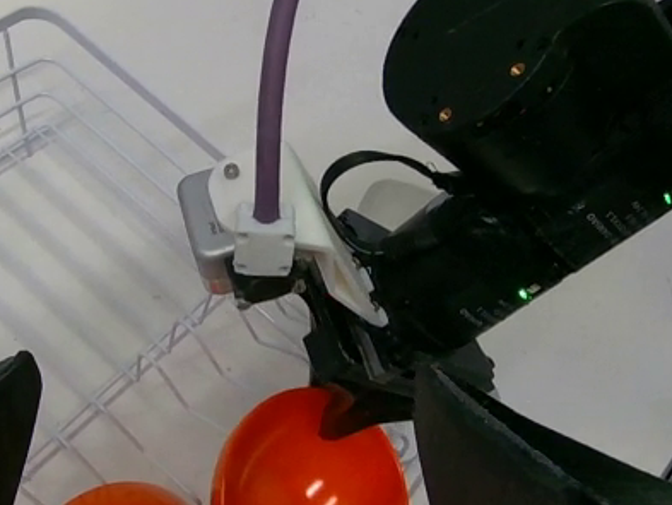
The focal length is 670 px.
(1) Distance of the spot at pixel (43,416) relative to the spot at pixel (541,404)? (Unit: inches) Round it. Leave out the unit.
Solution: 15
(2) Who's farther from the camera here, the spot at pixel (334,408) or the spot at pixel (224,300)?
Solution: spot at pixel (224,300)
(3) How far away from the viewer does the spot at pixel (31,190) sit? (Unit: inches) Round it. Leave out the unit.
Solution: 19
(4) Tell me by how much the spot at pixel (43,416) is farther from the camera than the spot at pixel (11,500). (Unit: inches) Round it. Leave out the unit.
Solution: 11
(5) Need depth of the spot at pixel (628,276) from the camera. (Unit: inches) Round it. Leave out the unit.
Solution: 25
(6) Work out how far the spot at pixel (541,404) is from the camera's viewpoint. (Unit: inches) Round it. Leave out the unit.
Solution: 21
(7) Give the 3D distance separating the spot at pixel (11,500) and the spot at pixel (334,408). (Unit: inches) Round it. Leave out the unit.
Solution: 9
